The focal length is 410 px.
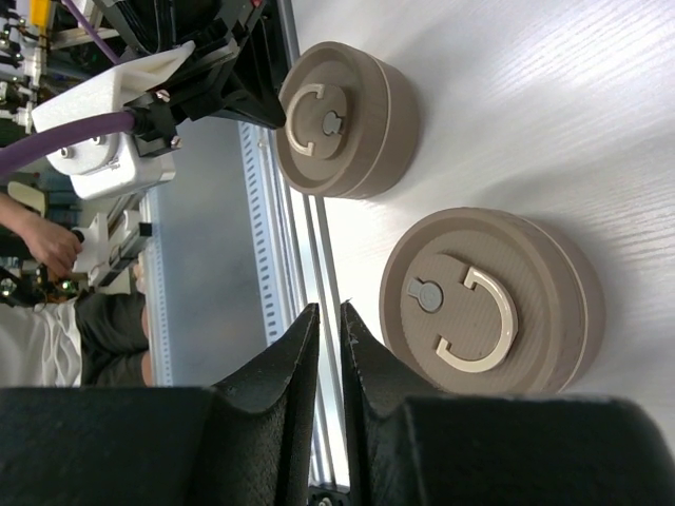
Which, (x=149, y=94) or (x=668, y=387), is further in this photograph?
(x=668, y=387)

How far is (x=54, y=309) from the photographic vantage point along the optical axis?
1.065 meters

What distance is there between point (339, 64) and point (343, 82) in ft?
0.051

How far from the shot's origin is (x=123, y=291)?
104.0 centimetres

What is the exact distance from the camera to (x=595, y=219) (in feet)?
0.742

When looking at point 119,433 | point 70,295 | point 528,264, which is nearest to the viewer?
point 119,433

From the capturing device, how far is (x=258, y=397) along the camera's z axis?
0.071 meters

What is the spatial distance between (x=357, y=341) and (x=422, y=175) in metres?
0.236

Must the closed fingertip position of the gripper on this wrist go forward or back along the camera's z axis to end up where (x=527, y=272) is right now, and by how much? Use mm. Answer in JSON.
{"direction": "forward", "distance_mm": 48}

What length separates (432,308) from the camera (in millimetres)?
236

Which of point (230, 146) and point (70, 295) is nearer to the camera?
point (230, 146)

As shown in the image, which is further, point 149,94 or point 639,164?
point 639,164

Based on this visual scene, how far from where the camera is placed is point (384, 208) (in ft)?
1.146

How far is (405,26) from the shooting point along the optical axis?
33.2cm

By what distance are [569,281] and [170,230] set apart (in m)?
0.690

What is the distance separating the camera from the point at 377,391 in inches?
2.94

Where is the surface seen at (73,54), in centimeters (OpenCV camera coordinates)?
(-167.2, -128.0, 258.4)

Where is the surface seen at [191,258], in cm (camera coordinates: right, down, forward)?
(-23.5, 0.4, 66.5)

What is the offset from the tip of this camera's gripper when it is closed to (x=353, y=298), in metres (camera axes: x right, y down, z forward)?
(0.019, 0.019, 0.229)

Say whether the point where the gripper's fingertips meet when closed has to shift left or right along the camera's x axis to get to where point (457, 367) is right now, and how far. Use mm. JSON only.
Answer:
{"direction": "right", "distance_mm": 69}

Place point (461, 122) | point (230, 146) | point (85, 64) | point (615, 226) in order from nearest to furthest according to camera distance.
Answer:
1. point (615, 226)
2. point (461, 122)
3. point (230, 146)
4. point (85, 64)

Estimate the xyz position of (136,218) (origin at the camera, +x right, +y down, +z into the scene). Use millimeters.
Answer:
(-427, -80, 874)

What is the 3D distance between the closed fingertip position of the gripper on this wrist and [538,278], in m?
0.108

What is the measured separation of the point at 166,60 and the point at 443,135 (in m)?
0.195

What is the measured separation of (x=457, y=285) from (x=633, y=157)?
0.112 meters

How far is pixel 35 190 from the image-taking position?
18.345 ft

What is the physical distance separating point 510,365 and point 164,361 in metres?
0.708
